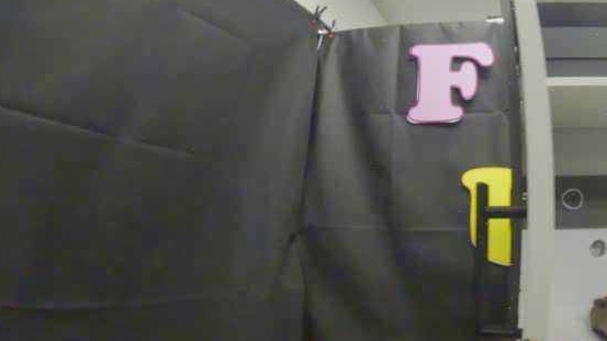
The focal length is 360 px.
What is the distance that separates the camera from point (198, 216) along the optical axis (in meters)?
0.870

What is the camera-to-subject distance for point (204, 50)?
939mm

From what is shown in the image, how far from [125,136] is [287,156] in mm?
559

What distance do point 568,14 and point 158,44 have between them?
3.037ft

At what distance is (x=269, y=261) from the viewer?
102.3cm

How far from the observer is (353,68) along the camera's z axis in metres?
1.265

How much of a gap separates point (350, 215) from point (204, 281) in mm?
523

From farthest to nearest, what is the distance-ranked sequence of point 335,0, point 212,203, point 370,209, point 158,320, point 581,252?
point 335,0 → point 370,209 → point 212,203 → point 158,320 → point 581,252

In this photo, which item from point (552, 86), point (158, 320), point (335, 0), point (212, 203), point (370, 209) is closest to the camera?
point (552, 86)

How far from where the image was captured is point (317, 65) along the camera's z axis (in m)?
1.350

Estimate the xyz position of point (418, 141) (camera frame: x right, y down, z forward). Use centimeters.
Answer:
(36.9, -10.6, 108.3)

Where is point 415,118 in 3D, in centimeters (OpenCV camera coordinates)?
(36.8, -19.8, 111.6)

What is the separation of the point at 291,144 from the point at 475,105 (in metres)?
0.631

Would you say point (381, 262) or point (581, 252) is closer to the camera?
point (581, 252)

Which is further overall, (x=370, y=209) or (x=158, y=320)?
(x=370, y=209)

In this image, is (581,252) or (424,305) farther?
(424,305)

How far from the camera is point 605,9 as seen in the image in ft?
1.187

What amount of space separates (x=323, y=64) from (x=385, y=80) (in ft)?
0.930

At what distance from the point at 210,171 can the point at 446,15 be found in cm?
298.4

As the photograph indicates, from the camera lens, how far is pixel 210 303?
0.835m

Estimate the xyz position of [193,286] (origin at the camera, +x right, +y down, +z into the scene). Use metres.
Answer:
(-0.295, 0.317, 0.814)

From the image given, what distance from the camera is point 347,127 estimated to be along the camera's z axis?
120.5 cm

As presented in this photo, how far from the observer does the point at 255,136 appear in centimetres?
107.1
